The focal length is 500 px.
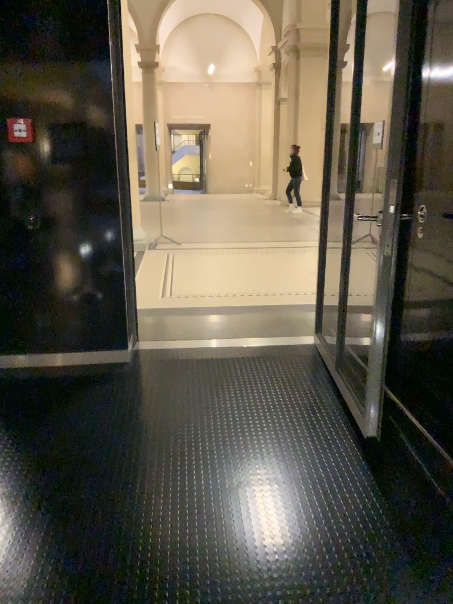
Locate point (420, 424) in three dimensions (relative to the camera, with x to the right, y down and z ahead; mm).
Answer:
(915, 608, 2373)

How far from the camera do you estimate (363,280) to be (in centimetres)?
282

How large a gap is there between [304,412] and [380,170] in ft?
4.47

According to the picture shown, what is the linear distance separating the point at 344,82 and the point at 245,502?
82.2 inches

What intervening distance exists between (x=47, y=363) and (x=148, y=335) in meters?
0.87

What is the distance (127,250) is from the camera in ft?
11.4

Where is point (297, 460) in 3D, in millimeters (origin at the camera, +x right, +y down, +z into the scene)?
(337, 774, 2371)

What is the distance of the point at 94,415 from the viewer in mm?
2750

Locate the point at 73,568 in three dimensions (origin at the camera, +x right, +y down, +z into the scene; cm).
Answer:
(-54, 97, 179)

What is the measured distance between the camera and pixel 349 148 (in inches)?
105

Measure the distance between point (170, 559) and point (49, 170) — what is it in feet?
7.28

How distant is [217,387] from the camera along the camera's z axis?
121 inches

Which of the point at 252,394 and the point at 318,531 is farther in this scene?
the point at 252,394

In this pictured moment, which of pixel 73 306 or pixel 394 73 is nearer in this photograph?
pixel 394 73

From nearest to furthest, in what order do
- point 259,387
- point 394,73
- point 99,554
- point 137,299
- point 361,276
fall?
point 99,554 → point 394,73 → point 361,276 → point 259,387 → point 137,299

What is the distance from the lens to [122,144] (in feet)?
10.8

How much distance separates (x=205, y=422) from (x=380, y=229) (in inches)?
52.5

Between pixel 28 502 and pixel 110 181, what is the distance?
193 centimetres

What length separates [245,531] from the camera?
1952 mm

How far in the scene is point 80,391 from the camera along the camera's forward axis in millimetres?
3006

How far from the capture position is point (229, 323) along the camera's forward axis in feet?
13.7

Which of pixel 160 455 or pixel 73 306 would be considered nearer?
pixel 160 455

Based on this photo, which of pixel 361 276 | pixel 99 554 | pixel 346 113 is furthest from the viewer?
pixel 361 276
